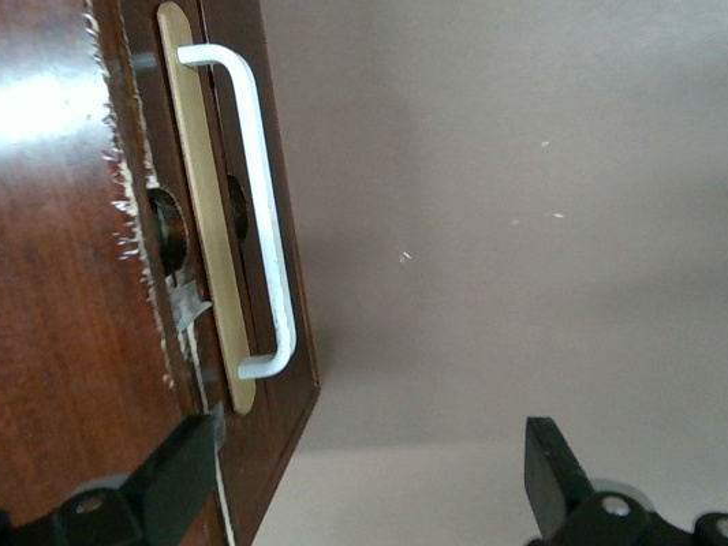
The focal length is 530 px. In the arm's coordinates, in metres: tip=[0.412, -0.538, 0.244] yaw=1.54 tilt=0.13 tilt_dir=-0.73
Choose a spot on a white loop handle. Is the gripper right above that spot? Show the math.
White loop handle: pixel (194, 55)
Where the gripper would land: (416, 266)
Gap right in the picture ≈ -0.093 m
Gap up in the picture ≈ 0.136 m
Picture right, in the arm's axes = (cos(yaw), sin(yaw)) = (cos(1.54), sin(1.54)) = (0.031, 1.000)
Picture up, in the arm's axes = (-sin(yaw), cos(yaw)) = (-1.000, 0.031)
Move = gap right · picture right + gap up · picture up = -0.093 · (0.031, 1.000) + 0.136 · (-1.000, 0.031) = (-0.139, -0.089) m
New position = tip + move = (0.412, -0.538) + (-0.139, -0.089) = (0.273, -0.627) m
Length of the move = √((-0.139)² + (-0.089)²) = 0.165 m
Lined up (within 0.02 m)? 0.165 ≥ 0.02, so no
